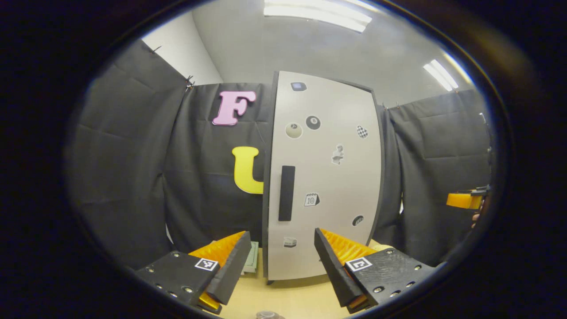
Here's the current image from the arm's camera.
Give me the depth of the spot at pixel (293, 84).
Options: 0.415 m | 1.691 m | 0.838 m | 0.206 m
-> 0.415 m
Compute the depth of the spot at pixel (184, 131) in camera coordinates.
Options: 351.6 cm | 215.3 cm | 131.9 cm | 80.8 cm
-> 80.8 cm
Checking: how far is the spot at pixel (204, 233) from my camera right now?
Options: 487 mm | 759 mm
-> 759 mm
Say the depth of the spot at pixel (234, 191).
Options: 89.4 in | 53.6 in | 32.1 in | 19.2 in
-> 32.1 in
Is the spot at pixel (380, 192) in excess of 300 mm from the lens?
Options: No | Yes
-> Yes
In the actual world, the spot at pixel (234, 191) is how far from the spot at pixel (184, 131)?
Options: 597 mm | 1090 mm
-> 597 mm
